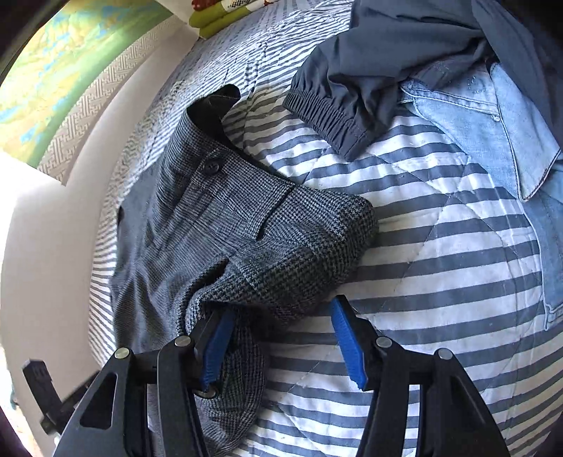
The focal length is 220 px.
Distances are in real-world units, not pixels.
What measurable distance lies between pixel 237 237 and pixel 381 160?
0.429 feet

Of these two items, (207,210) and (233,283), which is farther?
(207,210)

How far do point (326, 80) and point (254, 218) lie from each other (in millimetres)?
136

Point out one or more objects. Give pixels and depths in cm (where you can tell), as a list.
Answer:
- button (210, 166): 19.4 cm
- dark blue garment (404, 52)

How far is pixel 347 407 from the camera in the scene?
0.111 m

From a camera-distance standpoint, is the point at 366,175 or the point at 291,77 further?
the point at 291,77

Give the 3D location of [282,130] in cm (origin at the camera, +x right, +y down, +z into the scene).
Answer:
(0.0, -11.6, 20.2)

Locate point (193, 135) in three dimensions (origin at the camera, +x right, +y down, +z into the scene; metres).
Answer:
(-0.085, -0.102, 0.175)

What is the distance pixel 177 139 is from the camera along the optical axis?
0.593ft

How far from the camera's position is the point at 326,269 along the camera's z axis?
12.1cm

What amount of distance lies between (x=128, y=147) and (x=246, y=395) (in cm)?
100.2

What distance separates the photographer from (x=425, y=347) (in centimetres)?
10.1

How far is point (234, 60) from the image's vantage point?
1.160 ft

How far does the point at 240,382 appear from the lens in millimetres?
127

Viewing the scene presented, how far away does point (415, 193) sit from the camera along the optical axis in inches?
4.96

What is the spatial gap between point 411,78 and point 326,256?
15.5 centimetres

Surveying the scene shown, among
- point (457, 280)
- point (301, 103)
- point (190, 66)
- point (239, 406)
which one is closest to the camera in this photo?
point (457, 280)

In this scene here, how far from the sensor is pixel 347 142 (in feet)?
0.493
